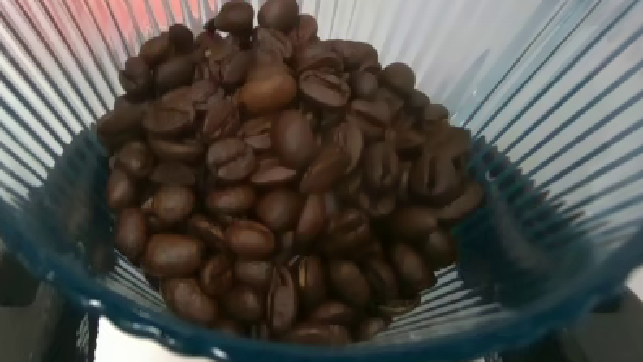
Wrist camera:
From where this photo was taken, how far away is the spot at pixel (4,343)? I need it in centimetres. No need to be exact. 7 cm, roughly.
what depth is the spot at pixel (18,283) at
I need it in centimetres. No need to be exact. Somewhere near 8 cm.
Tell me how far into the scene the spot at pixel (17,338) sits, measured from the camera. I need it in centimetres. No need to be exact. About 7 cm.
